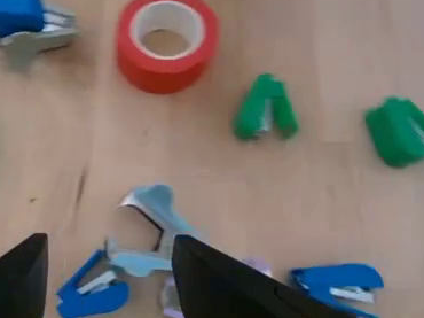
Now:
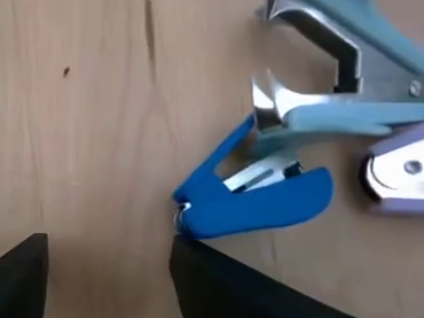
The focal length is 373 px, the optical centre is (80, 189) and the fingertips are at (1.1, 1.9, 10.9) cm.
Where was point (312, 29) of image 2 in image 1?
[145, 215]
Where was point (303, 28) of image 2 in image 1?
[142, 213]
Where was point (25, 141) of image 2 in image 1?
[3, 230]
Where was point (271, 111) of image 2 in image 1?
[104, 252]
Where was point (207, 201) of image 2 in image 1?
[70, 299]
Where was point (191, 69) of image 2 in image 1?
[95, 215]
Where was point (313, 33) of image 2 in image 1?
[146, 216]
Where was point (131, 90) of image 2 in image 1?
[62, 218]
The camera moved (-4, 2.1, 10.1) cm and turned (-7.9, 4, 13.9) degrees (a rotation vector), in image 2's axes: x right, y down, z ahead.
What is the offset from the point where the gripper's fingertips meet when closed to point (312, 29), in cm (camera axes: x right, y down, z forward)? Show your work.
In image 1: (145, 215)
Lens distortion: small
Corrected for the turn = (145, 215) rotated by (7.9, -4, -13.9) degrees = (117, 151)
Shift in x = 117 - 312 = -195 px
Pixels from centre = 117 - 80 = 37 px
Depth = (focal length · move right - pixels from centre · move ahead) / shift = (373 · (-4) - 37 · 10.1) / (-195) = (-1492 - 373.7) / (-195) = -1865.7 / (-195) = 9.6 cm
Right of the camera = (x - centre x) · depth / focal length = (312 - 80) · 9.6 / 373 = 6.0 cm
Down from the camera = (y - centre y) · depth / focal length = (29 - 189) · 9.6 / 373 = -4.1 cm
From the fingertips = (right, down, depth) - fingertips = (6.0, -4.1, 9.6) - (1.1, 1.9, 10.9) = (4.9, -6.0, -1.3) cm
Between the fingers? no
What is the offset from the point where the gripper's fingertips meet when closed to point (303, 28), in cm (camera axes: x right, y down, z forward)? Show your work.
In image 1: (142, 213)
Lens distortion: small
Corrected for the turn = (142, 213) rotated by (7.9, -4, -13.9) degrees = (114, 150)
Shift in x = 114 - 303 = -189 px
Pixels from centre = 114 - 80 = 34 px
Depth = (focal length · move right - pixels from centre · move ahead) / shift = (373 · (-4) - 34 · 10.1) / (-189) = (-1492 - 343.4) / (-189) = -1835.4 / (-189) = 9.7 cm
Right of the camera = (x - centre x) · depth / focal length = (303 - 80) · 9.7 / 373 = 5.8 cm
Down from the camera = (y - centre y) · depth / focal length = (28 - 189) · 9.7 / 373 = -4.2 cm
From the fingertips = (right, down, depth) - fingertips = (5.8, -4.2, 9.7) - (1.1, 1.9, 10.9) = (4.7, -6.1, -1.2) cm
Between the fingers? no
